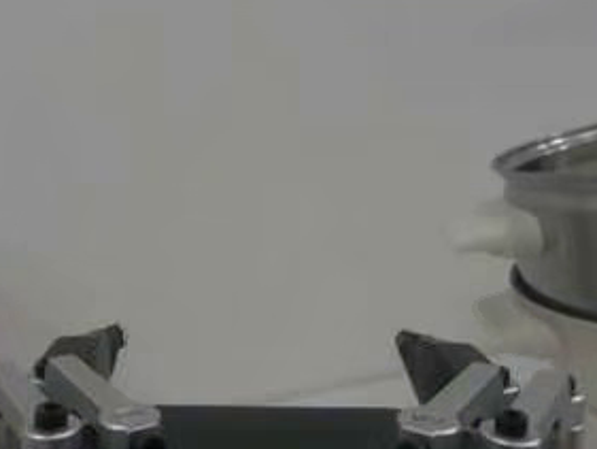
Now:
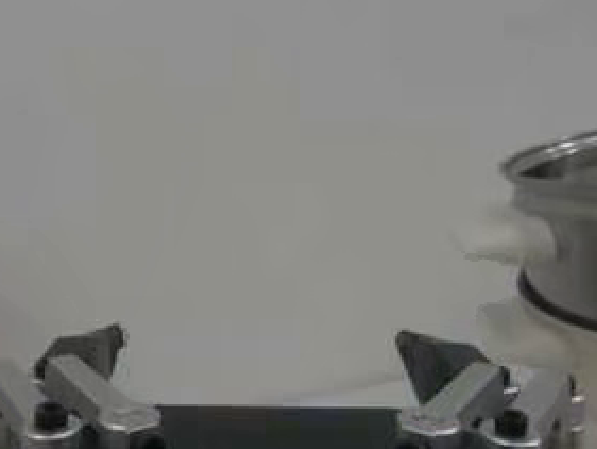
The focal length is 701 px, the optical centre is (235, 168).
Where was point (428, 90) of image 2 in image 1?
[428, 89]
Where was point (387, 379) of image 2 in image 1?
[386, 377]
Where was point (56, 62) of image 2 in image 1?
[62, 67]
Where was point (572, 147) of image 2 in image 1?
[564, 143]
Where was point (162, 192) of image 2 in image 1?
[167, 193]
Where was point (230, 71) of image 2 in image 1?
[232, 73]
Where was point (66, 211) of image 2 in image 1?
[74, 213]
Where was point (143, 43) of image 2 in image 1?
[147, 47]
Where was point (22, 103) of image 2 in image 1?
[29, 107]
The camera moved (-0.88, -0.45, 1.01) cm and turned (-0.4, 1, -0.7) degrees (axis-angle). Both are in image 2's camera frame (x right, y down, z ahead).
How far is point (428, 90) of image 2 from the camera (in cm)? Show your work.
In image 1: (428, 89)
Lens distortion: small
With the camera's turn undone = (428, 89) rotated by (0.4, -1, 0.7) degrees = (416, 87)
Parallax in x = 416 - 428 = -12 px
Pixels from centre = 416 - 235 = 181 px
Depth = (focal length · move right - pixels from centre · move ahead) / parallax = (701 · (-0.88) - 181 · 1.01) / (-12) = (-616.88 - 182.81) / (-12) = -799.69 / (-12) = 66.6 cm
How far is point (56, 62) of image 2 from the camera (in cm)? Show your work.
In image 1: (62, 67)
Lens distortion: small
With the camera's turn undone = (62, 67) rotated by (0.4, -1, 0.7) degrees = (50, 59)
Parallax in x = 50 - 56 = -6 px, too small to triangulate
Depth ≈ 67.1 cm
